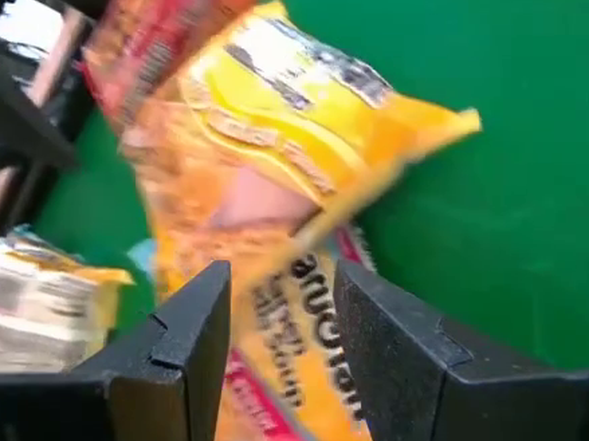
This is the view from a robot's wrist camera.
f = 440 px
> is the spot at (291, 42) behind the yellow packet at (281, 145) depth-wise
yep
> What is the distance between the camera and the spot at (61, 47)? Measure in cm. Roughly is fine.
around 39 centimetres
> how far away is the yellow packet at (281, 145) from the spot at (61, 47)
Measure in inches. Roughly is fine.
around 14 inches
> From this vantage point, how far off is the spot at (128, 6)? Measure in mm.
around 277 millimetres
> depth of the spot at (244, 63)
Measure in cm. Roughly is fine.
around 18 centimetres
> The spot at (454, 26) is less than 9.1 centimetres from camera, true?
nope
